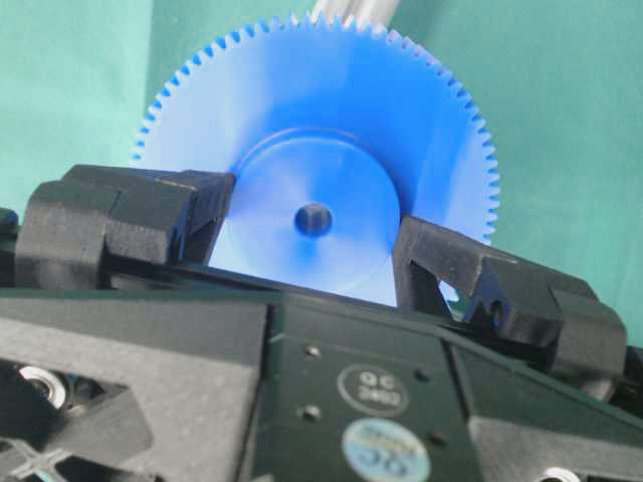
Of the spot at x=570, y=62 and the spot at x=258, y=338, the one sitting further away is the spot at x=570, y=62.
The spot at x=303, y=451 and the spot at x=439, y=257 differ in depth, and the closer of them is the spot at x=303, y=451.
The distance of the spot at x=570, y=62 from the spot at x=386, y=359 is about 24.8 centimeters.
